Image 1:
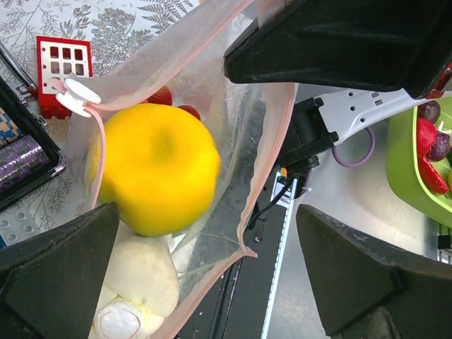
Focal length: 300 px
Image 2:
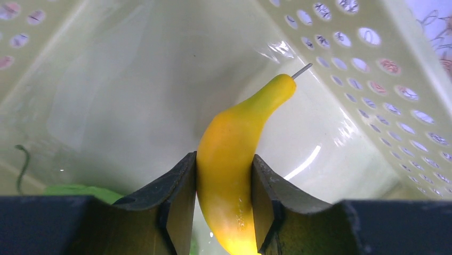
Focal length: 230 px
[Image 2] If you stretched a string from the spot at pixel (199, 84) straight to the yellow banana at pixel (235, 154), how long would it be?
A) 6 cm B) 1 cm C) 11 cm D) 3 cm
A
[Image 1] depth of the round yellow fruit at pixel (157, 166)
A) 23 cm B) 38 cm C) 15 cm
C
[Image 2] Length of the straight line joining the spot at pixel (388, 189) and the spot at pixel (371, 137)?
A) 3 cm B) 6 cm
B
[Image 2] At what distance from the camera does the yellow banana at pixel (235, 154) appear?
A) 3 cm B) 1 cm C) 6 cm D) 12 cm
D
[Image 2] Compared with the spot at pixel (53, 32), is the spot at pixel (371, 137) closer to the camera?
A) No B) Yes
A
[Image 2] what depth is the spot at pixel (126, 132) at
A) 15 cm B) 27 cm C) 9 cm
A
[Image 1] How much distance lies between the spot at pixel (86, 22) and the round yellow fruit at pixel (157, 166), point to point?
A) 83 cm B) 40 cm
B
